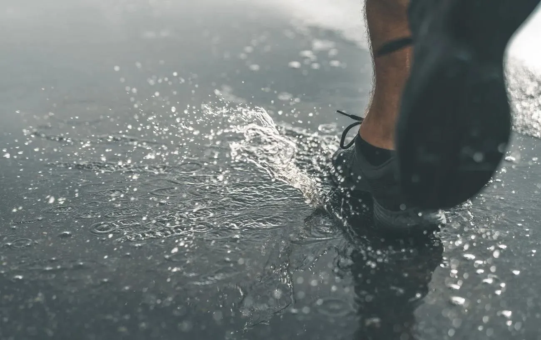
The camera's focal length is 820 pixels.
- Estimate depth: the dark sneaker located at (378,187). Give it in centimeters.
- 94.9 centimeters, roughly.
